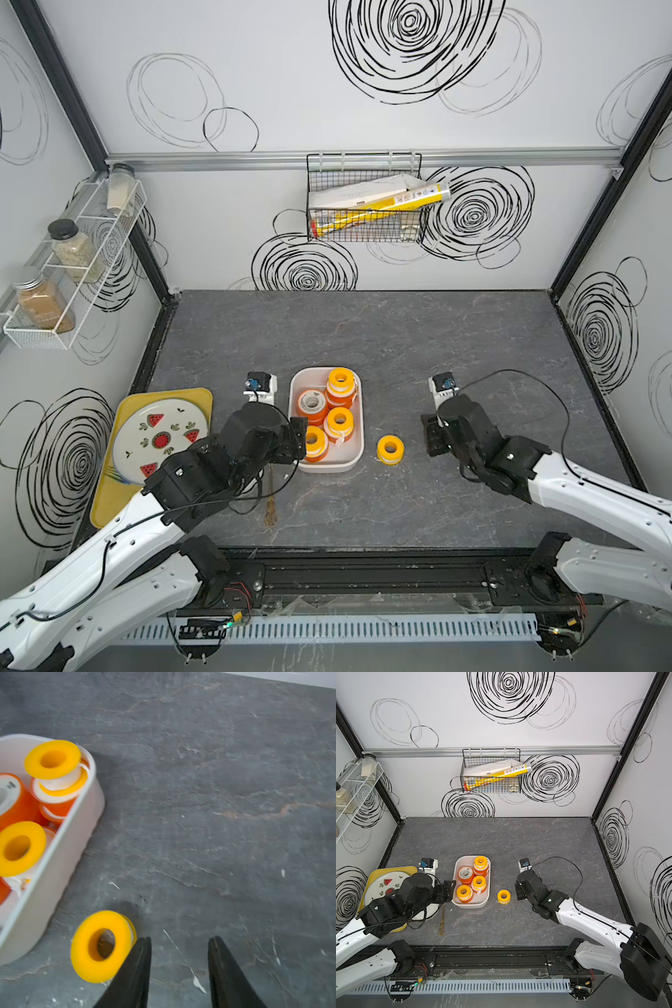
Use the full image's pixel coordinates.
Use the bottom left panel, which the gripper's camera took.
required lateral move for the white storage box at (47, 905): left
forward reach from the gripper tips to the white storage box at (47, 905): 3.3 inches
